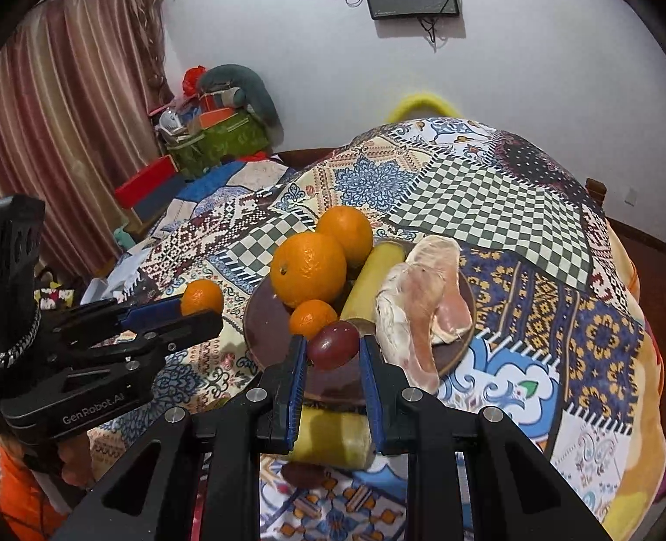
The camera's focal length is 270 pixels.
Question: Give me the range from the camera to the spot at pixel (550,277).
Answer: about 22 cm

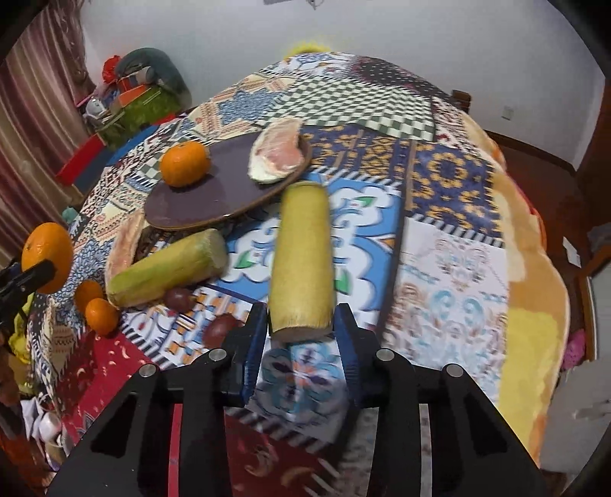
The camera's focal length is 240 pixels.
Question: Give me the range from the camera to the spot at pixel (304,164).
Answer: about 20 cm

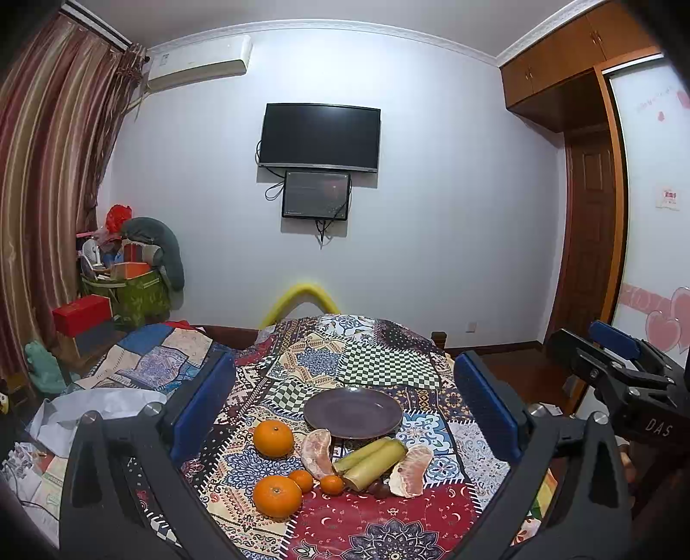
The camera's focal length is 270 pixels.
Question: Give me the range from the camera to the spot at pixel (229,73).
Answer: about 134 cm

